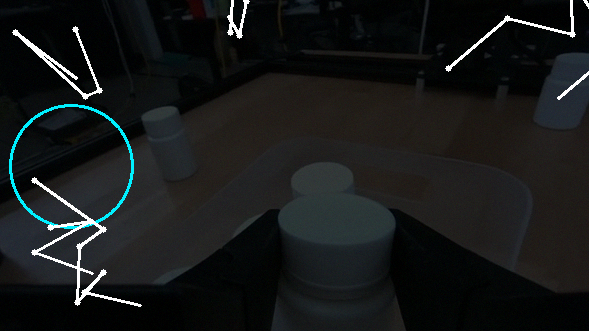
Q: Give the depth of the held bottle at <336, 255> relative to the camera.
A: It's 0.083m away.
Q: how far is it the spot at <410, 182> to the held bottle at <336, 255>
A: About 0.227m.
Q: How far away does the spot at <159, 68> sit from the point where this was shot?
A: The camera is 4.241m from the spot at <159, 68>.
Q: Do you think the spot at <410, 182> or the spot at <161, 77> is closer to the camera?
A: The spot at <410, 182> is closest.
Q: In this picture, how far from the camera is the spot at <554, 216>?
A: It's roughly 0.234m from the lens.
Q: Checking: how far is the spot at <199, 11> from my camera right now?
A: It's about 2.320m away.
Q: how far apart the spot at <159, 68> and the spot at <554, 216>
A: Around 4.691m, point to point.
